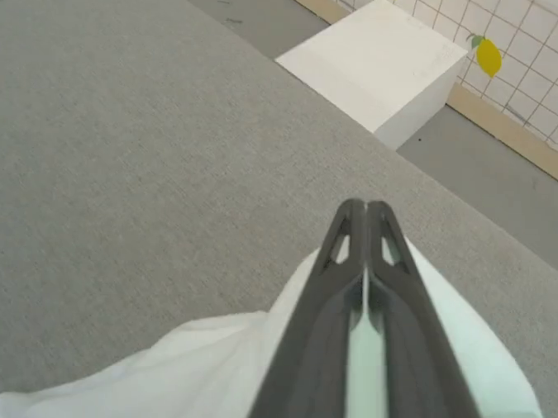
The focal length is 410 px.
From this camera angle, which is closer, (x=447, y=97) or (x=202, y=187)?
(x=202, y=187)

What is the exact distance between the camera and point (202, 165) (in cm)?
31.7

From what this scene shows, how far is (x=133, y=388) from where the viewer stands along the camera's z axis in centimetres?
23.0

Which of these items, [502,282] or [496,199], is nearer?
[502,282]

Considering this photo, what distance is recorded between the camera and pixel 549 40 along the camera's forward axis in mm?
572

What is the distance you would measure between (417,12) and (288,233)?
0.652 m

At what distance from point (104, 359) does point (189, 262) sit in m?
0.068

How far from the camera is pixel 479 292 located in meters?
0.265

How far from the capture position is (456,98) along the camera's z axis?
0.792m

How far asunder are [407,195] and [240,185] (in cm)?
12.7

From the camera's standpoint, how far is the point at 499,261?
0.924ft

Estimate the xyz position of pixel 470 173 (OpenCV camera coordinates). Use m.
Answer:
(0.377, -0.067, 0.756)

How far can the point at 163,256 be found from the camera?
0.279 metres

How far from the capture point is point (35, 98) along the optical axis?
356 millimetres

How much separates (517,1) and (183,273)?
25.36 inches

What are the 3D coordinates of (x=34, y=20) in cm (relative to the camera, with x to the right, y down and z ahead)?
(-23.7, -18.5, 42.2)

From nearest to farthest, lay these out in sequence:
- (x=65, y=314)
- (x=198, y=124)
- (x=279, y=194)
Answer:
(x=65, y=314) → (x=279, y=194) → (x=198, y=124)
